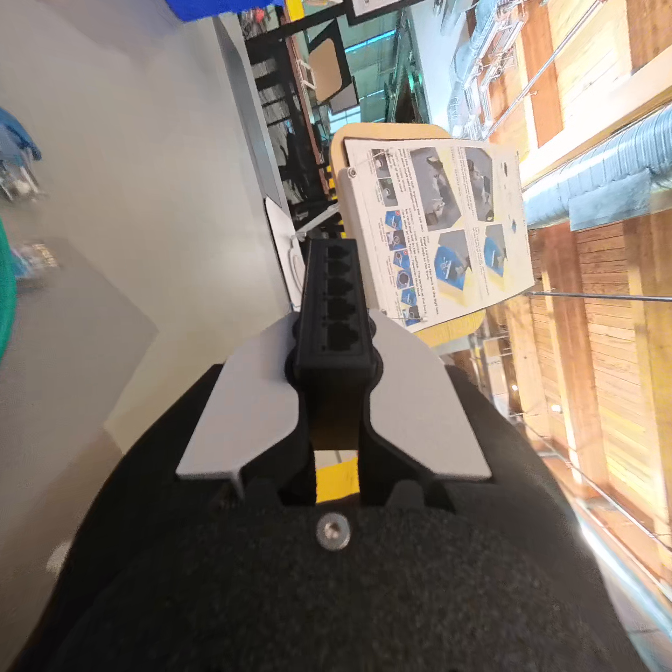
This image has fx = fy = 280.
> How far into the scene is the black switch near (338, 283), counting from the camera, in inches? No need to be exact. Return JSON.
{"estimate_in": 4}
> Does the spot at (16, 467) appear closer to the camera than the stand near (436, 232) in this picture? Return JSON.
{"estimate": true}
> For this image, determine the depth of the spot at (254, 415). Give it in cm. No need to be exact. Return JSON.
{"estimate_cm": 8}
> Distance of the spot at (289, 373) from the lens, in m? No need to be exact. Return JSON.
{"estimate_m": 0.09}
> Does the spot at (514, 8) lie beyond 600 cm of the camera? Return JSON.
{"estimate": false}
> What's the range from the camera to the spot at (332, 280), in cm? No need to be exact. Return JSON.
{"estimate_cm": 11}
